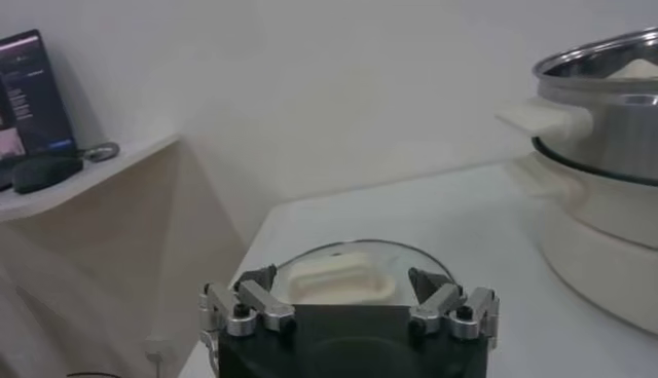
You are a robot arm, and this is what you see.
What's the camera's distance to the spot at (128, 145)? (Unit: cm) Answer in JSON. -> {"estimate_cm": 72.3}
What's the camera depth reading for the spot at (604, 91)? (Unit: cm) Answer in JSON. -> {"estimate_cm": 24.1}
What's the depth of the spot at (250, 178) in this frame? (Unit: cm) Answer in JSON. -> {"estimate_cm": 75.9}
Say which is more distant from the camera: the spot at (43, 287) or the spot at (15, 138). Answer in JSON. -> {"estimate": "spot at (43, 287)"}
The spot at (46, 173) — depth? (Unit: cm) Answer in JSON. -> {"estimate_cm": 50.2}
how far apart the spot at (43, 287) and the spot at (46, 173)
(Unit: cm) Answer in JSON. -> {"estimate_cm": 73.1}
